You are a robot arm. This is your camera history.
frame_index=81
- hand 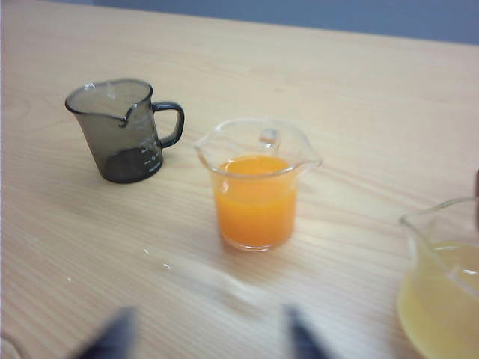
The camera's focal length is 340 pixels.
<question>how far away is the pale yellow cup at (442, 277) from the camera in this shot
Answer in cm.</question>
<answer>roughly 17.3 centimetres</answer>
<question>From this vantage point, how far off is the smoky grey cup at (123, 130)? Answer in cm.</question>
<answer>roughly 23.0 centimetres</answer>
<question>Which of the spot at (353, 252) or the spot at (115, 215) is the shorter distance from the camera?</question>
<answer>the spot at (353, 252)</answer>
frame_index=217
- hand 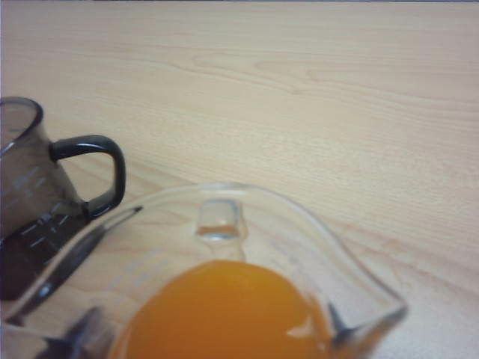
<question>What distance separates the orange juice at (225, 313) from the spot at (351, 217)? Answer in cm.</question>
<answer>roughly 6.8 centimetres</answer>
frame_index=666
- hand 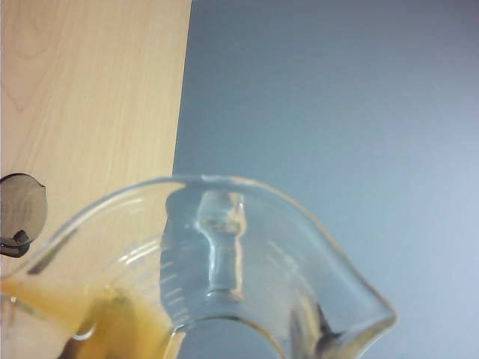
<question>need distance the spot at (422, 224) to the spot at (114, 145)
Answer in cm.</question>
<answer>roughly 54.9 centimetres</answer>
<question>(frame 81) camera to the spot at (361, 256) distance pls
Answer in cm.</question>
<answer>roughly 19.8 centimetres</answer>
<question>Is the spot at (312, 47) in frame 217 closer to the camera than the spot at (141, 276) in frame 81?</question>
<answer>no</answer>
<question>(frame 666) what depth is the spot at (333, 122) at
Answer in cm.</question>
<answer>roughly 69.5 centimetres</answer>
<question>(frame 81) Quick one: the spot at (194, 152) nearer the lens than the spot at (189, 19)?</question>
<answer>yes</answer>
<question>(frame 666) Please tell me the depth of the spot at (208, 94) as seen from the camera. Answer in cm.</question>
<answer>roughly 75.8 centimetres</answer>
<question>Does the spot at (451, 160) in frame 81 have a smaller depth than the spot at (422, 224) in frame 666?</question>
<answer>yes</answer>
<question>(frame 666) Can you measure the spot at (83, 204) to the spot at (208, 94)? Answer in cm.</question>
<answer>roughly 41.2 centimetres</answer>
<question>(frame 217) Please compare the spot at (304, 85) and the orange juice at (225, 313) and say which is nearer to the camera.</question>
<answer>the orange juice at (225, 313)</answer>
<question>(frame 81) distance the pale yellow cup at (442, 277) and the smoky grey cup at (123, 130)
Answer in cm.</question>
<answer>roughly 20.8 centimetres</answer>
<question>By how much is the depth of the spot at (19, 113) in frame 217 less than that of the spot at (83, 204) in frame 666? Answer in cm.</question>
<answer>29.7 centimetres</answer>
